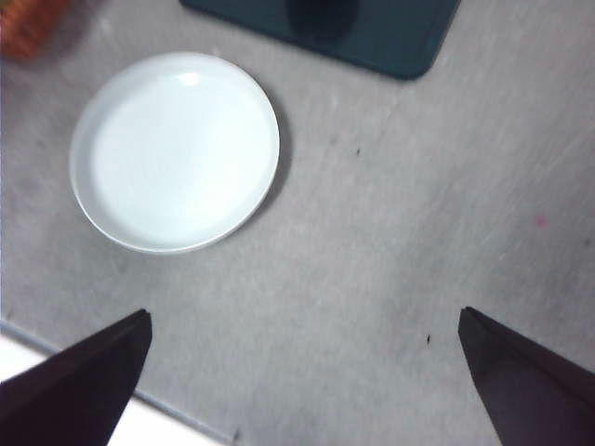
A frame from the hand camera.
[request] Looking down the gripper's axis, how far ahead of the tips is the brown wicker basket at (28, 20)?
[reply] Close to 329mm.
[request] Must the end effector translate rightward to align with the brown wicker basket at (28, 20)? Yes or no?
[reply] no
